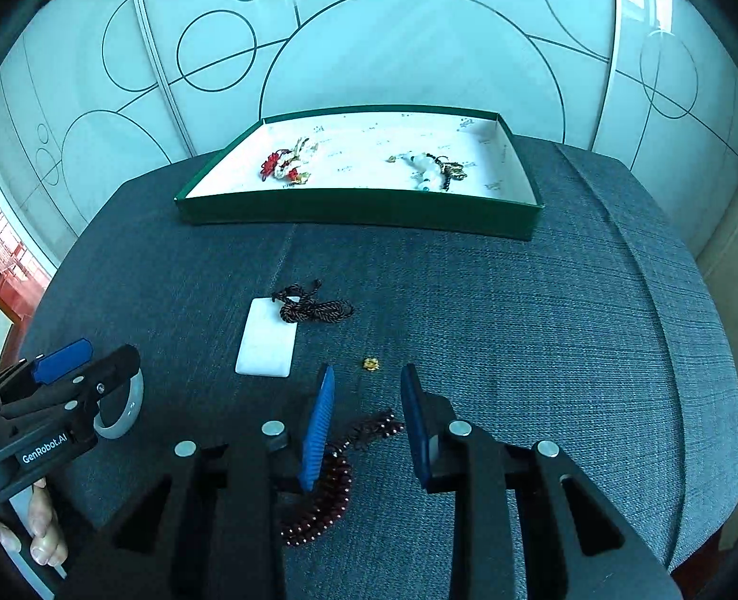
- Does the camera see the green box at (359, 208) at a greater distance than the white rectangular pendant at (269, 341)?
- yes
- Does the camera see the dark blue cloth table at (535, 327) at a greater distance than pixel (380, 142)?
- no
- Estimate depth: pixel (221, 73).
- Maybe 30.7 cm.
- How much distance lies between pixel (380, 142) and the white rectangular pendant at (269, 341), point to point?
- It comes to 26.8 cm.
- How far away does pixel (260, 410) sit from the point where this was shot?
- I'd say 14.5 cm.
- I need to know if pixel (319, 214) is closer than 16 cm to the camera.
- no
